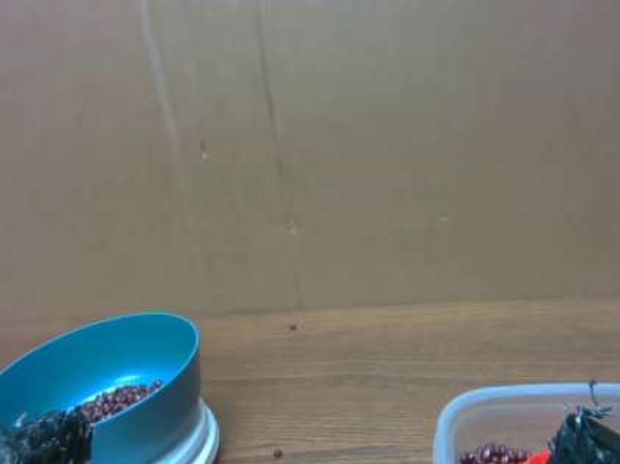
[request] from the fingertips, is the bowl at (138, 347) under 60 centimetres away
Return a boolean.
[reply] true
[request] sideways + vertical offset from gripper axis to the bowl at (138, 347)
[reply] 18.0 centimetres to the left, 19.1 centimetres down
